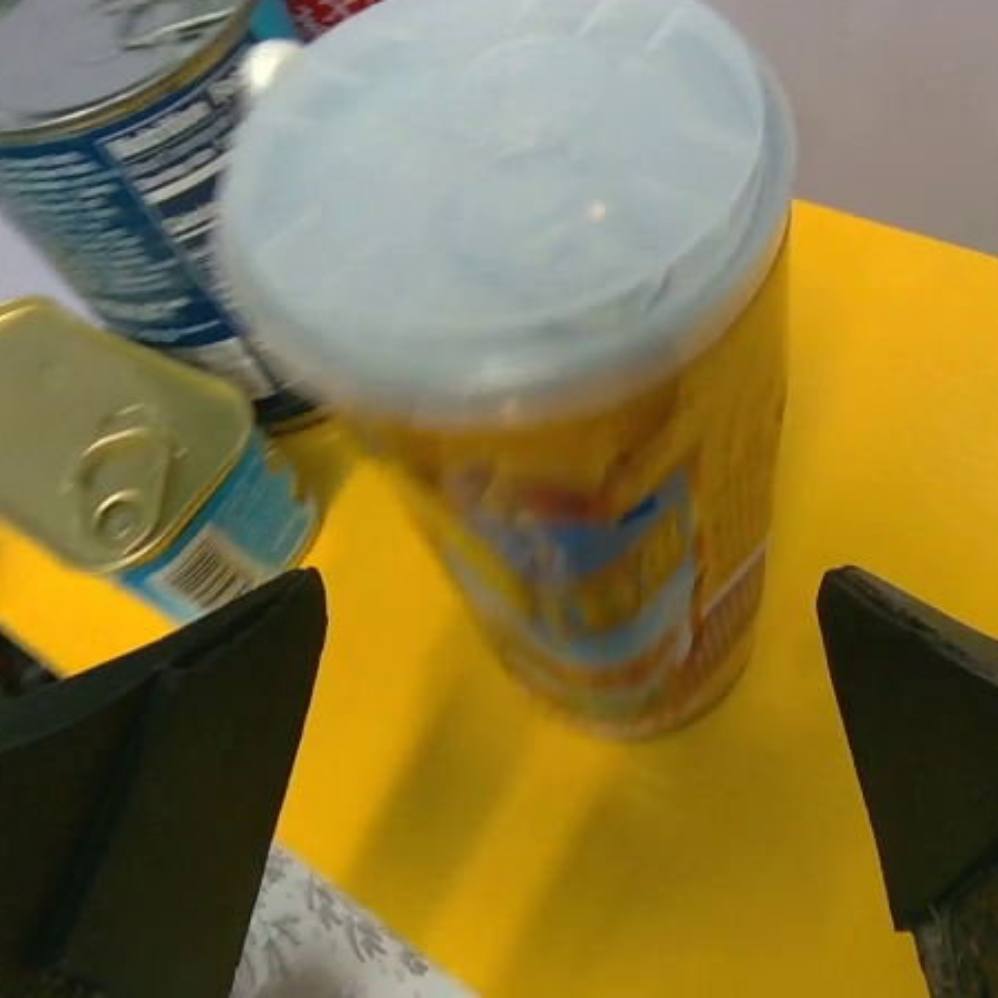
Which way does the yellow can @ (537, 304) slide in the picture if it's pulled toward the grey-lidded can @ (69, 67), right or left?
left
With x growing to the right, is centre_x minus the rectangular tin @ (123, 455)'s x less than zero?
no
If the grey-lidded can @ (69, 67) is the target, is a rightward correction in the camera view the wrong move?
yes
